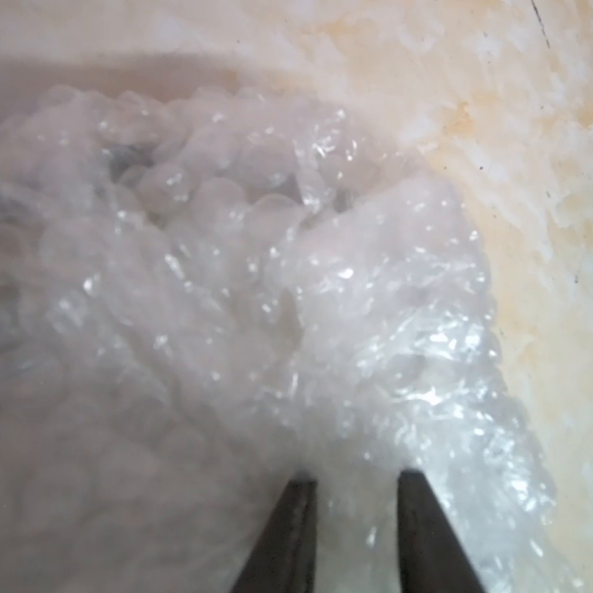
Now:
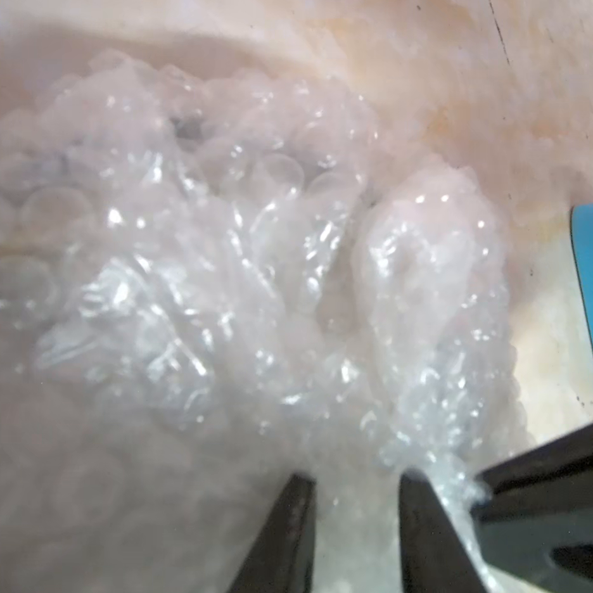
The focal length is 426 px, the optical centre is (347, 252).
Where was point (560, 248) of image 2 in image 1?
out of view
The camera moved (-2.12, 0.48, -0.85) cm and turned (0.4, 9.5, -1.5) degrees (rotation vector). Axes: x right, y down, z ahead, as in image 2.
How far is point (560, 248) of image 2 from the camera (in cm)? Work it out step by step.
Match in image 1: out of view, so can't triangulate
Depth by eye ≈ 22.2 cm
